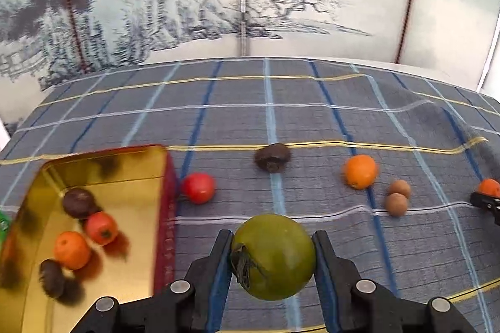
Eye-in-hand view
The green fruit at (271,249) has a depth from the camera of 9.2 cm.
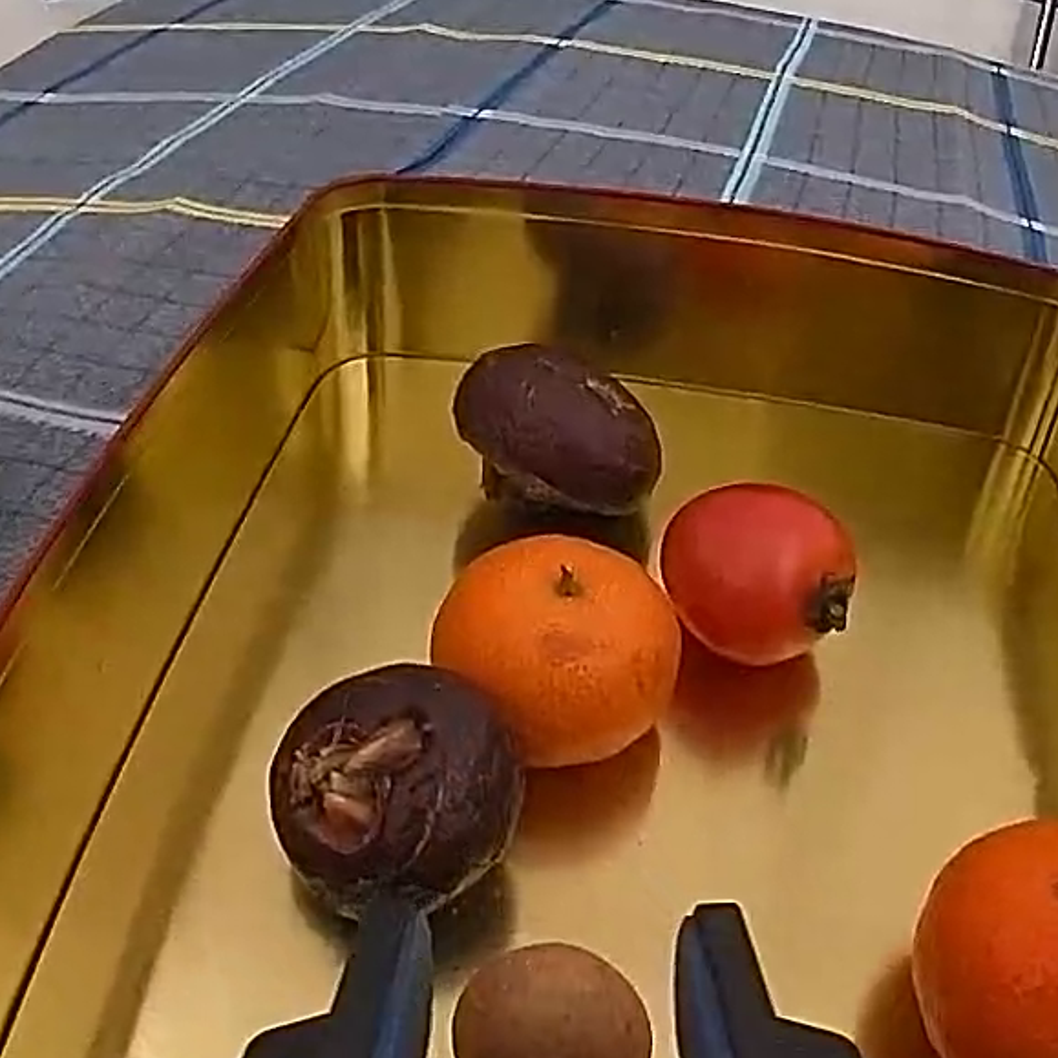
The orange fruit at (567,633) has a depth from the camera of 16.5 cm.
